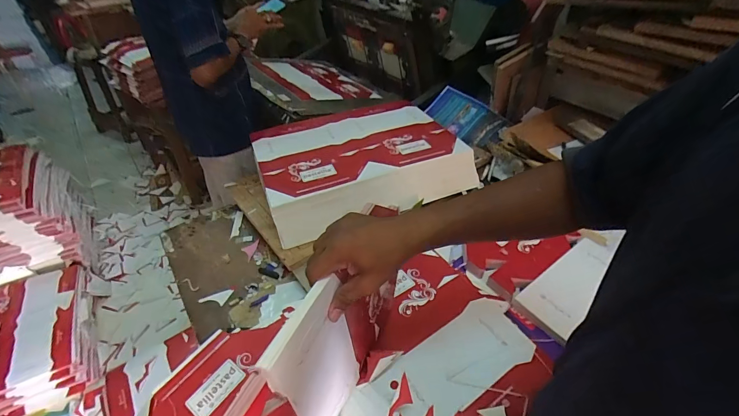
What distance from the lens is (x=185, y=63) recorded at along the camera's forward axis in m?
1.148

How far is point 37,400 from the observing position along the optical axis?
1.327 meters

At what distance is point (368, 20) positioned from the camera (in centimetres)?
163.7

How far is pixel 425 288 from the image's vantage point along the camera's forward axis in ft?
2.363

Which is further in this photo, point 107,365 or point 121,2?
point 121,2

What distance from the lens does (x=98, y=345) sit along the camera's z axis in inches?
59.08

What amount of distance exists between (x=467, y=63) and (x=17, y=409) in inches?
83.04

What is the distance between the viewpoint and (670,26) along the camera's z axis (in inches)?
29.35

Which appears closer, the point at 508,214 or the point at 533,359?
the point at 508,214

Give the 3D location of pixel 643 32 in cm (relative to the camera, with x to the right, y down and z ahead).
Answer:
(59.3, -38.1, 79.2)

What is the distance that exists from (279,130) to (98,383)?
3.979 ft

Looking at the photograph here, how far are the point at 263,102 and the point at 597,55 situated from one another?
108.1 cm

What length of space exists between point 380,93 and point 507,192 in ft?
4.191

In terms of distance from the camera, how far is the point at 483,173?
105.6 centimetres

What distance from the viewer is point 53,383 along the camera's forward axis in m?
1.327

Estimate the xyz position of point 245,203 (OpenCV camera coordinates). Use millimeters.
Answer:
(-342, -13, 997)

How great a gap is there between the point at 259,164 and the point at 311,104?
1.537ft

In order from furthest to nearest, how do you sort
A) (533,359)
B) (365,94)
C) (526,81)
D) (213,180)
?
1. (365,94)
2. (213,180)
3. (526,81)
4. (533,359)

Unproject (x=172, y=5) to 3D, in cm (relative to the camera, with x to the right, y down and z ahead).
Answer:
(-55.0, -56.5, 100.4)

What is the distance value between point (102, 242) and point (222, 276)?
168.7 centimetres

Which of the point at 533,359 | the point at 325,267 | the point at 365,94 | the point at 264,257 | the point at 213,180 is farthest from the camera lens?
the point at 365,94

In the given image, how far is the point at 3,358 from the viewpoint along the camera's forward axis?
51.04 inches

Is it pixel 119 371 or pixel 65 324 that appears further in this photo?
pixel 65 324
